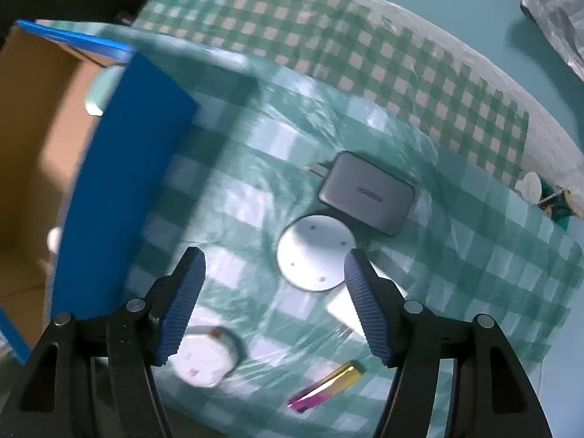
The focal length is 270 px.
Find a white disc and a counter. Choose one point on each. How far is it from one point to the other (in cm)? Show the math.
White disc: at (313, 259), depth ≈ 18.5 cm
Counter: at (480, 209), depth ≈ 19.7 cm
Offset in the image plane ≈ 16.9 cm
Depth offset = 19.7 − 18.5 = 1.2 cm
Distance = √(offset in the image plane² + depth offset²) = √(16.9² + 1.2²) = 16.9 cm
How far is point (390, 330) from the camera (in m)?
0.065
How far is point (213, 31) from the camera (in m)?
0.594
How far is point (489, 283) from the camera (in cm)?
19.1
